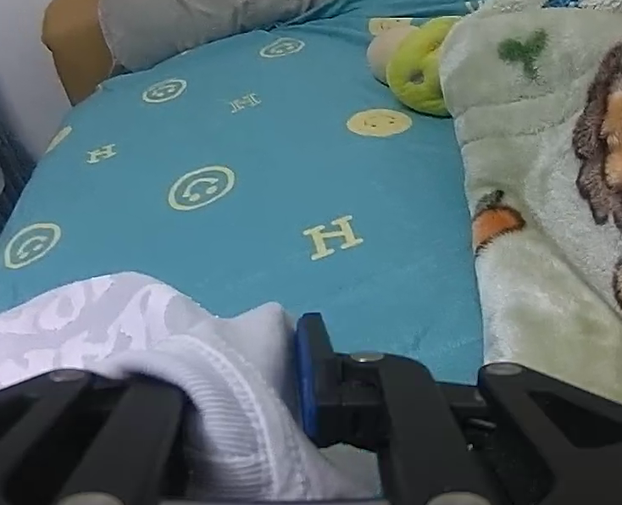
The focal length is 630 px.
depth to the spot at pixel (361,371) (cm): 10.3
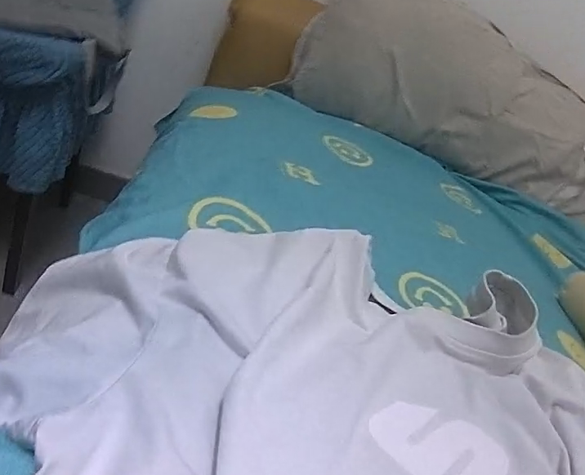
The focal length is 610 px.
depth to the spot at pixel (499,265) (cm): 73.3
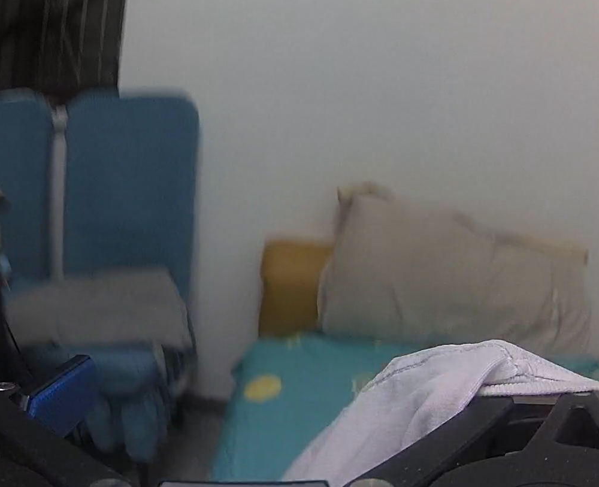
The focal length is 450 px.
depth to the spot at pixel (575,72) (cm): 99.6
